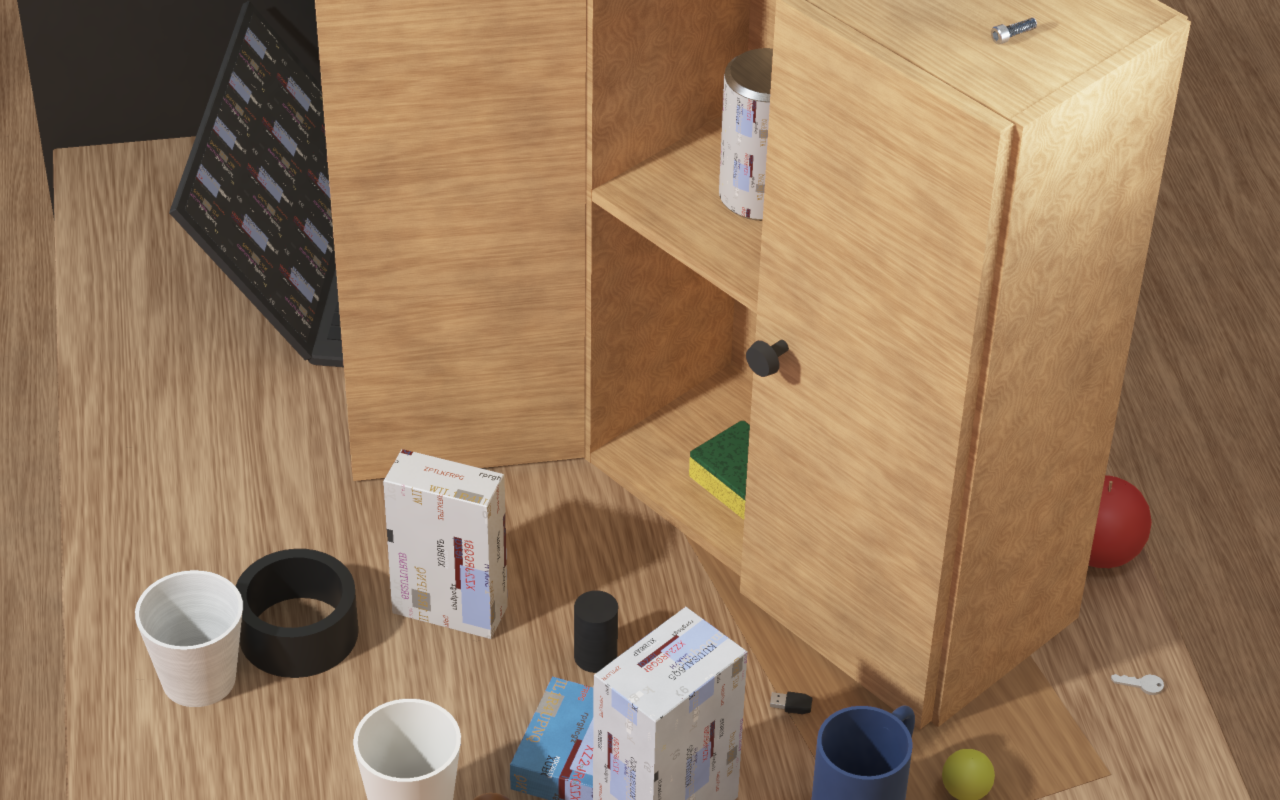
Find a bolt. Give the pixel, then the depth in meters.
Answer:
(1012,30), 1.779 meters

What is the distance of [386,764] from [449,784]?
6.9cm

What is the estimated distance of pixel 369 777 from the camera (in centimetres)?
195.4

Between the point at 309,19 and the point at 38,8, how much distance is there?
253 millimetres

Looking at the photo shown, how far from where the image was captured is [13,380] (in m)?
3.762

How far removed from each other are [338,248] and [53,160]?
60.9cm

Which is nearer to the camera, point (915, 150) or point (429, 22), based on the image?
point (915, 150)

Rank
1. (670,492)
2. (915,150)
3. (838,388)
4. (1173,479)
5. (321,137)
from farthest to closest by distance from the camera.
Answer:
(1173,479) > (321,137) > (670,492) > (838,388) > (915,150)

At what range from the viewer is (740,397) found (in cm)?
237.4

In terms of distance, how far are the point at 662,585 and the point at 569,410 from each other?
0.574ft

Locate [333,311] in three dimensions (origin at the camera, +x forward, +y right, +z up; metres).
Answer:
(2.448, -0.277, 0.080)

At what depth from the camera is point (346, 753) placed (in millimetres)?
2089

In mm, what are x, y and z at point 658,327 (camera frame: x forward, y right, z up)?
(2293, 16, 61)

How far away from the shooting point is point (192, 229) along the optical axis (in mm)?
2315

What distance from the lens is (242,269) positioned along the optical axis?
7.731 ft

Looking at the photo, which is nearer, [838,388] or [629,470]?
[838,388]

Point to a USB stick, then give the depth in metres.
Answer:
[792, 702], 2.122 metres

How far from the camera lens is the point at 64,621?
218.4cm

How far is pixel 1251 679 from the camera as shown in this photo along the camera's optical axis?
3.398 m
